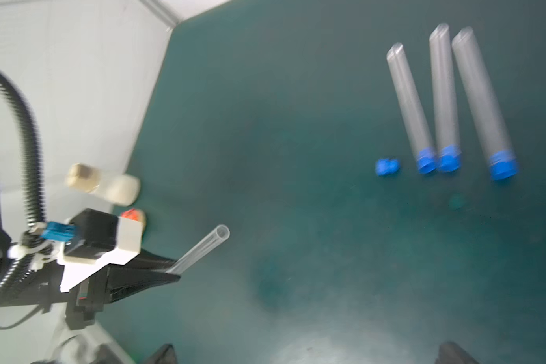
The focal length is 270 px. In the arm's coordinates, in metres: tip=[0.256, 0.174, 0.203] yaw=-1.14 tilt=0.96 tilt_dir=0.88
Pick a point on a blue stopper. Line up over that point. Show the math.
Blue stopper: at (503, 164)
Going straight down, the gripper lands at: (412, 336)
Error right in the image ≈ 0.095 m
Error up in the image ≈ 0.133 m
Image right, in the arm's axes = (cos(yaw), sin(yaw)) = (cos(-1.14), sin(-1.14)) = (0.418, -0.909)
Image up, in the arm's axes = (-sin(yaw), cos(yaw)) = (0.909, 0.418)
Move = error right × image right + error up × image up = 0.095 × (0.418, -0.909) + 0.133 × (0.909, 0.418) = (0.161, -0.031) m
New position = tip + move = (0.256, 0.174) + (0.161, -0.031) = (0.417, 0.143) m
Distance to move = √(0.161² + (-0.031)²) = 0.164 m
Lined up already (within 0.02 m)? 0.164 ≥ 0.02, so no
